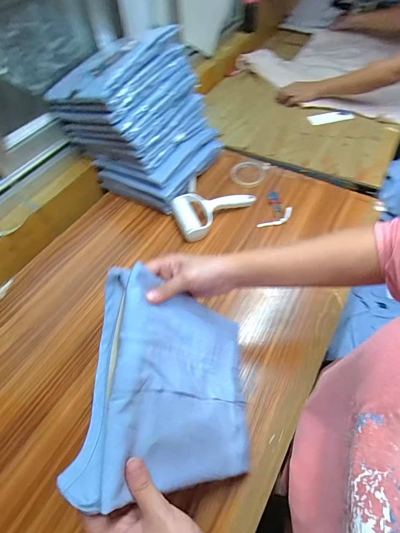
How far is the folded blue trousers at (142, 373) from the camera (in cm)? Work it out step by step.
Endpoints: (114, 267), (114, 511)
Real size ≈ 29.7 cm
Size in the image = 511 − 267 = 244 px
Focal length ≈ 290 px
Depth = focal length × real size ÷ size in the image = 290 × 29.7 ÷ 244 = 35.3 cm
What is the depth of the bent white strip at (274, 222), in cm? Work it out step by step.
Endpoints: (257, 227), (292, 207)
Real size ≈ 9.1 cm
Size in the image = √((292 − 257)² + (227 − 207)²) = 40 px
Depth = focal length × real size ÷ size in the image = 290 × 9.1 ÷ 40 = 66.0 cm
